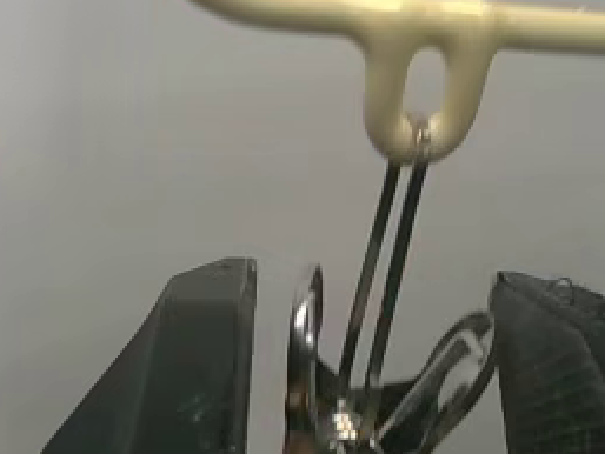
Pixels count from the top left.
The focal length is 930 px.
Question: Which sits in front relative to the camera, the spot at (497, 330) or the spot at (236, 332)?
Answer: The spot at (236, 332)

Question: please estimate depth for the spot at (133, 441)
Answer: ~7.0 cm

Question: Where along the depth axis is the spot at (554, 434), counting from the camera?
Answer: ~8.2 cm

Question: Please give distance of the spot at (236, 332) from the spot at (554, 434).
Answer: ~3.0 cm

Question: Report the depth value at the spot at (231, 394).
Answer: ~7.6 cm

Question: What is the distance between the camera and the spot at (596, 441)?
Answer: ~7.4 cm

